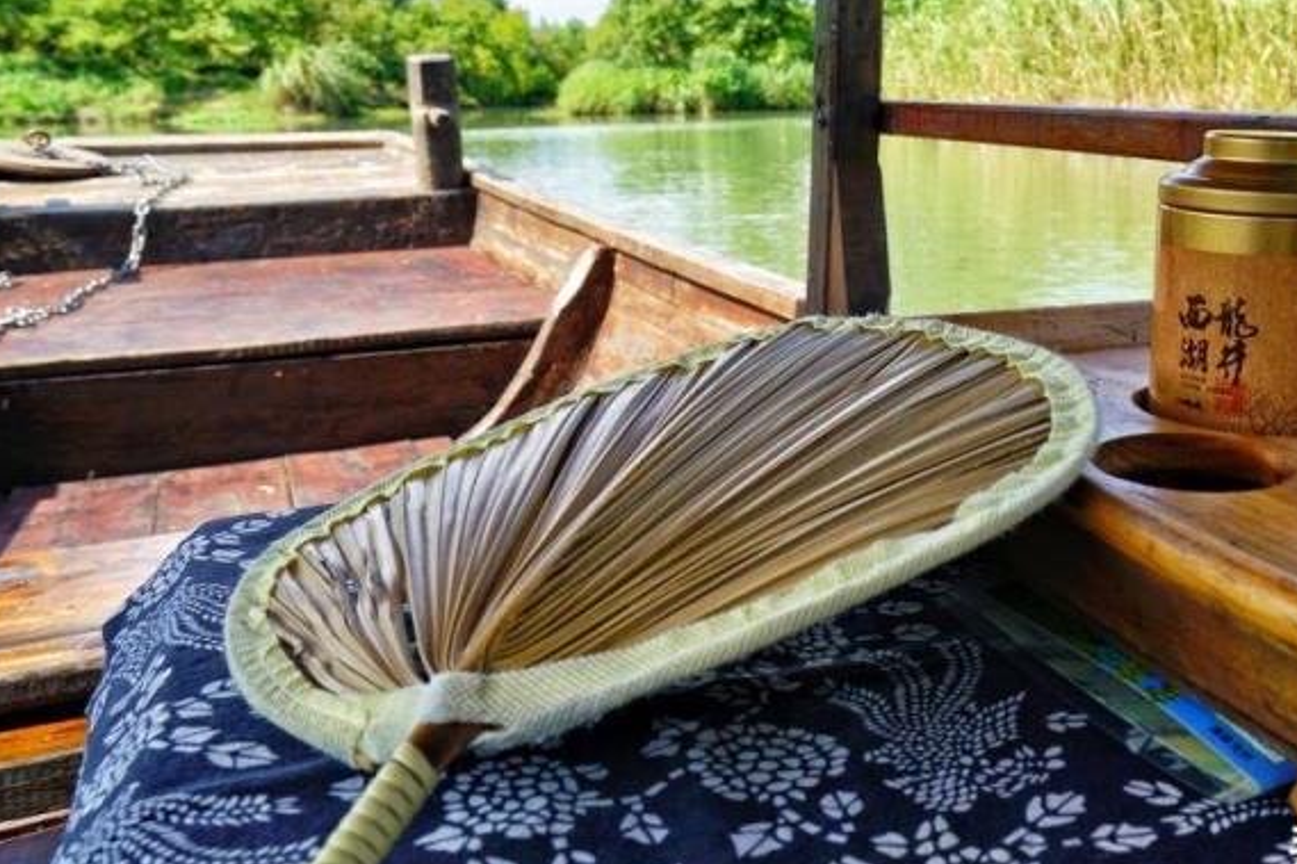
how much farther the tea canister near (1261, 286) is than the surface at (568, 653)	99 mm
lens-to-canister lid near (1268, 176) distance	573 mm
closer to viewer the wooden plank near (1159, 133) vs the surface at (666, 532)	The surface at (666, 532)
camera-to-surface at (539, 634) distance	480 mm
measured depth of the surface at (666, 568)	503 mm
